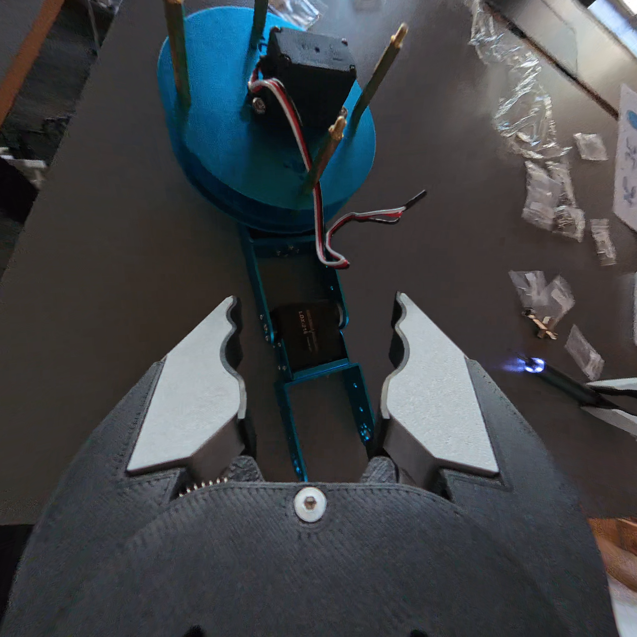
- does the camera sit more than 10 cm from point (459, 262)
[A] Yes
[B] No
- A
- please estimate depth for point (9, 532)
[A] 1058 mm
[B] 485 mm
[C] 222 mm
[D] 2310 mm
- C
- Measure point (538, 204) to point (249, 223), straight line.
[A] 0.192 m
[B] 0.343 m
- B
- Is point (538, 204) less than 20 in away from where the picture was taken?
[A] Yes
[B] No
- A
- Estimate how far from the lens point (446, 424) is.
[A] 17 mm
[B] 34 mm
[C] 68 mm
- C
